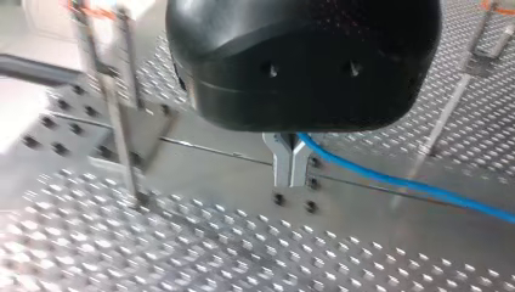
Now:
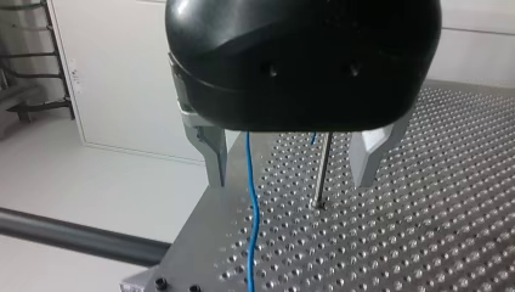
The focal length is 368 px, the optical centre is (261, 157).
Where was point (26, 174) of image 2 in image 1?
out of view
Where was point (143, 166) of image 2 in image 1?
hidden
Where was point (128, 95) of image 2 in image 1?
out of view
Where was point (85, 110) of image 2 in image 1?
out of view
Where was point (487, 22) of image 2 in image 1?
out of view
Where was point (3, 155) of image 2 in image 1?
out of view
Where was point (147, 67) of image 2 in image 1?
out of view
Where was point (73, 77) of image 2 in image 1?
out of view
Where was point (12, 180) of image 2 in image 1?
out of view
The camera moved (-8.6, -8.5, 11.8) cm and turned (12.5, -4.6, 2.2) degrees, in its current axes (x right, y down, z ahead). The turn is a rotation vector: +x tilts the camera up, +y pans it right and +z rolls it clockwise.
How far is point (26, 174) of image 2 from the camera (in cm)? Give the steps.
Match in image 1: out of view, so can't triangulate
Depth ≈ 158.7 cm
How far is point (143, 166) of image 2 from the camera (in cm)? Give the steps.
Match in image 1: hidden, so can't triangulate
Depth ≈ 167.7 cm
